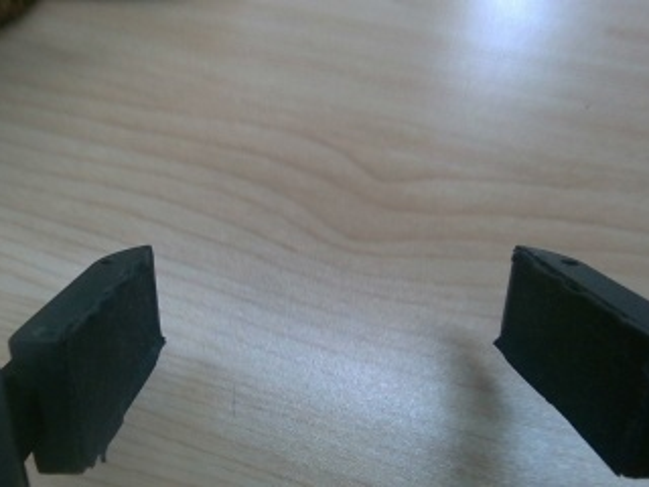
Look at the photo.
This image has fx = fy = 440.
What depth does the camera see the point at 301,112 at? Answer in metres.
0.161 metres from the camera.
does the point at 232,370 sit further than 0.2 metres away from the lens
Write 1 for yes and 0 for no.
0
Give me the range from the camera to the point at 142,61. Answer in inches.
About 7.0 inches from the camera.
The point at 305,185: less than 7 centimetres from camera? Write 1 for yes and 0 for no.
0
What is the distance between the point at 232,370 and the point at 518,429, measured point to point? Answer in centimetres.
roughly 6.9 centimetres
